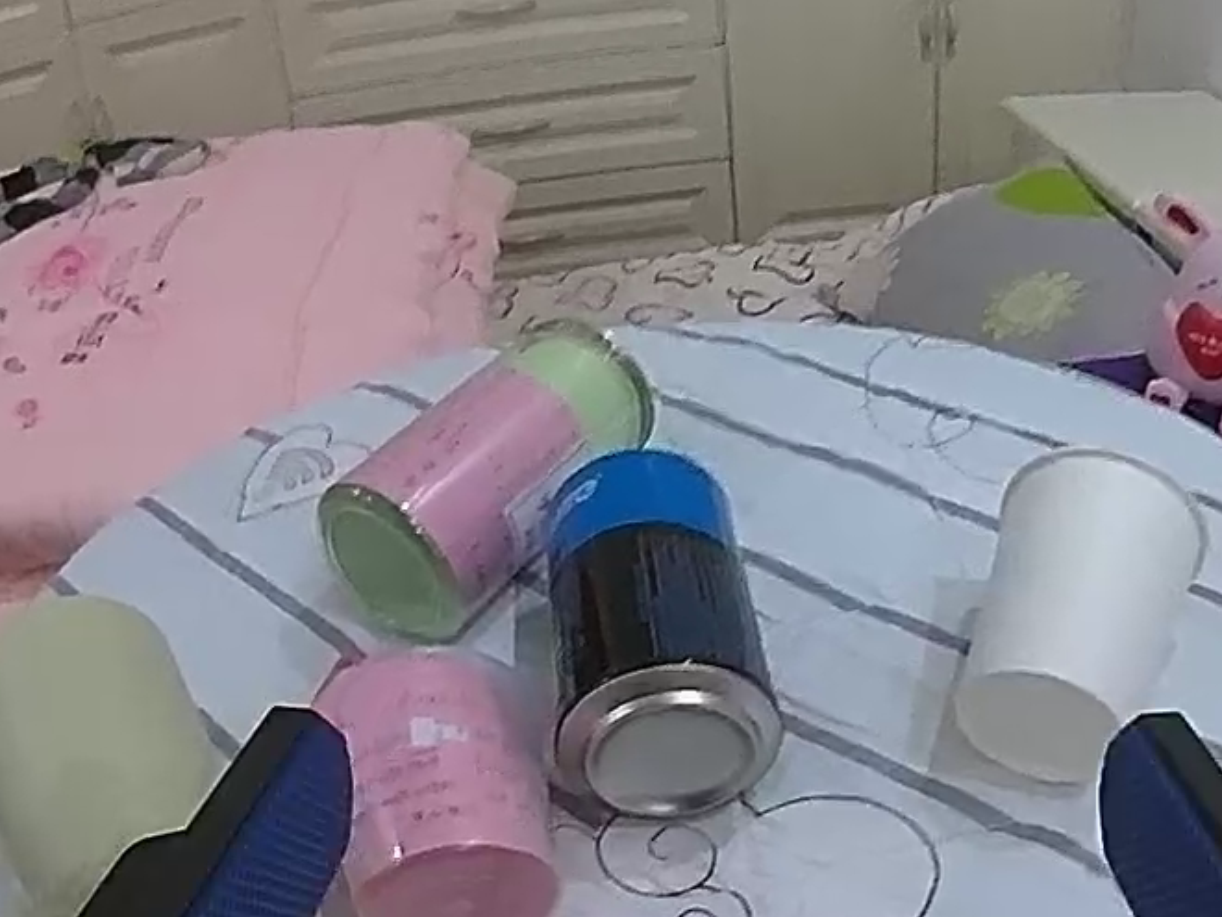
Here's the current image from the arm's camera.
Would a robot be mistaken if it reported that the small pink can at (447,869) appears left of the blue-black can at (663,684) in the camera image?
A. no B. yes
A
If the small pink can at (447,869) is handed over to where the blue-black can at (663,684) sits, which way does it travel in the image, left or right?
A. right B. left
A
